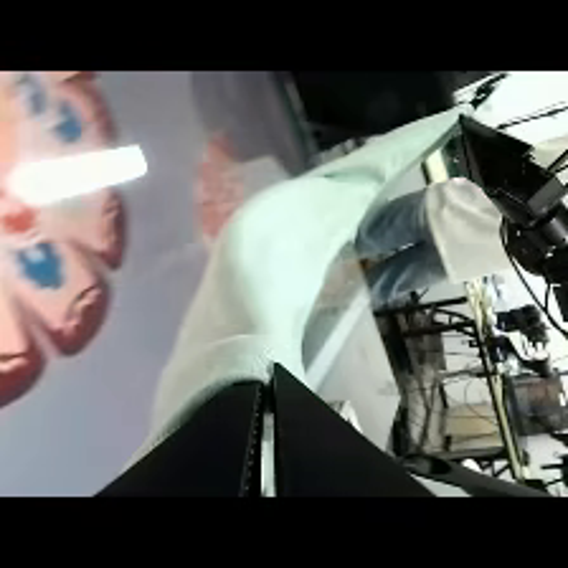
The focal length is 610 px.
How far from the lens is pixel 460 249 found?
2.002 m

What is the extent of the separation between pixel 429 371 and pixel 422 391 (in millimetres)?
166

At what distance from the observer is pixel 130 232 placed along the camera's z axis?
22.83 inches

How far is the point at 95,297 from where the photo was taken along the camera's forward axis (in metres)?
0.518

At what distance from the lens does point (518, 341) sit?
2.949 m

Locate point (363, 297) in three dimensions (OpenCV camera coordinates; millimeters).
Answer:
(203, 9, 1245)

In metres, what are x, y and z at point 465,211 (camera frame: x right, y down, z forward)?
(0.644, -0.263, 1.955)

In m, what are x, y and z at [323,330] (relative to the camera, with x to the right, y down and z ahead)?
(0.097, 0.062, 1.013)

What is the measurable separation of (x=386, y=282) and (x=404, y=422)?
5.670 ft

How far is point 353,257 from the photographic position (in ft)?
4.083

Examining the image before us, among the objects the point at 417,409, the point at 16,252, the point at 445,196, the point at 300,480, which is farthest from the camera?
the point at 417,409

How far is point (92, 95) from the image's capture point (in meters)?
0.569

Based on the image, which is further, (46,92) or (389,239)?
(389,239)

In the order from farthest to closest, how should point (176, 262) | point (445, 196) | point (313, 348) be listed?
1. point (445, 196)
2. point (313, 348)
3. point (176, 262)

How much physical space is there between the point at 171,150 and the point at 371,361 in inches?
26.61

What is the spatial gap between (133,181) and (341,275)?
0.617 meters

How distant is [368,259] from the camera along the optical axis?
233.4 cm

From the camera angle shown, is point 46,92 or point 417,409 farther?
point 417,409

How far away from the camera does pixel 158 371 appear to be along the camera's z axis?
581mm

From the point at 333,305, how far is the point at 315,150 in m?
0.274

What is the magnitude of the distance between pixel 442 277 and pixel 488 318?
97.3 cm

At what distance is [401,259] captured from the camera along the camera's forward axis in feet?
7.259

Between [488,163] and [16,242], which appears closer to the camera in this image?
[16,242]
